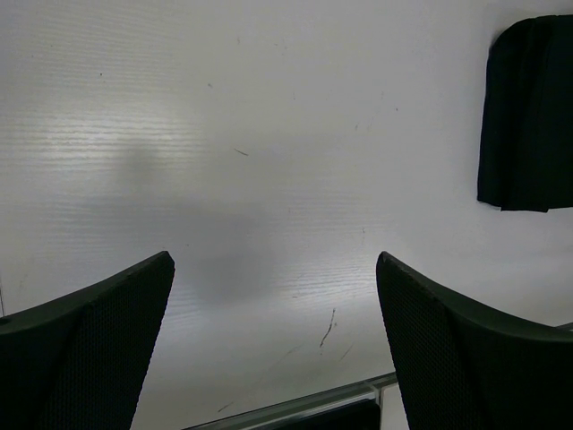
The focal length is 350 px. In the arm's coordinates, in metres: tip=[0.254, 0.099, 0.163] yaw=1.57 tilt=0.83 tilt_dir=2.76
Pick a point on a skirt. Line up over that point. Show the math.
Skirt: at (528, 116)
Where the gripper would land: (209, 216)
Error right in the image ≈ 0.353 m
Error up in the image ≈ 0.101 m
Image right, in the arm's axes = (cos(yaw), sin(yaw)) = (cos(1.57), sin(1.57)) = (0.001, 1.000)
Image up, in the arm's axes = (-sin(yaw), cos(yaw)) = (-1.000, 0.001)
Move = error right × image right + error up × image up = 0.353 × (0.001, 1.000) + 0.101 × (-1.000, 0.001) = (-0.101, 0.353) m
Goal = tip + move = (0.254, 0.099) + (-0.101, 0.353) = (0.153, 0.452) m
Length of the move = √((-0.101)² + 0.353²) = 0.367 m
Lined up before the move (within 0.02 m)? 0.367 ≥ 0.02, so no
